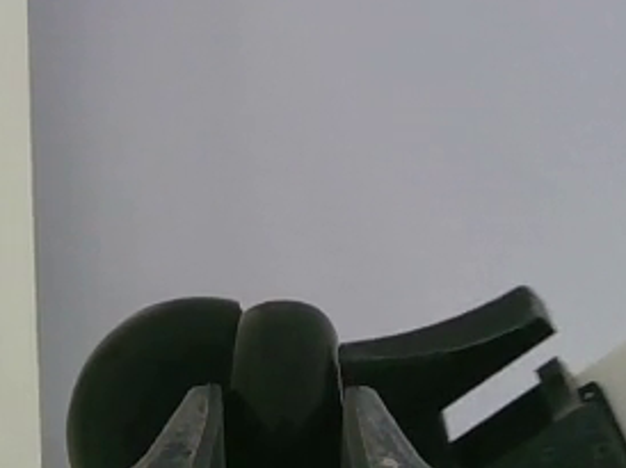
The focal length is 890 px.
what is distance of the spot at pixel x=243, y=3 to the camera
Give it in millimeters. 738
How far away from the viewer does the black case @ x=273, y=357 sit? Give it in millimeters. 145
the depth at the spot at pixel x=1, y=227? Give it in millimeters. 621
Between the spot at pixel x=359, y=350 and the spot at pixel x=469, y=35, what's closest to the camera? spot at pixel x=359, y=350
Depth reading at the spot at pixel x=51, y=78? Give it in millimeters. 744
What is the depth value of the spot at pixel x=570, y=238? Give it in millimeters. 757
